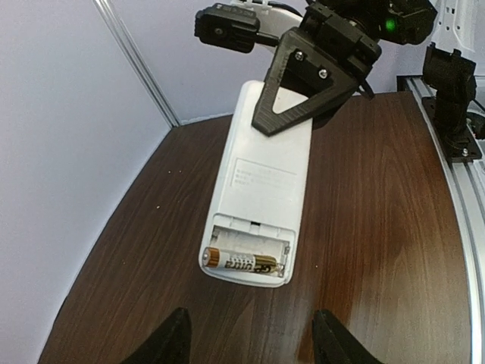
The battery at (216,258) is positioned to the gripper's left.
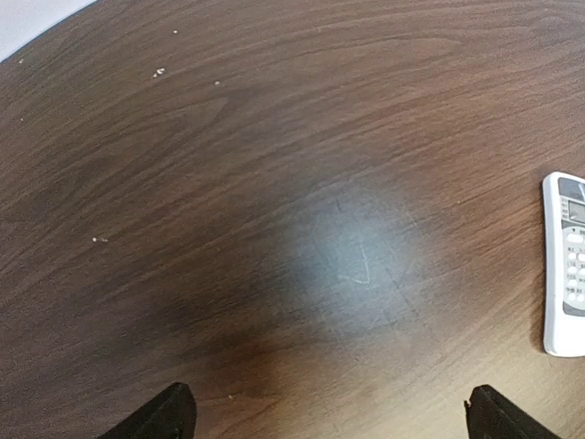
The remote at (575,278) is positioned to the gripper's right.
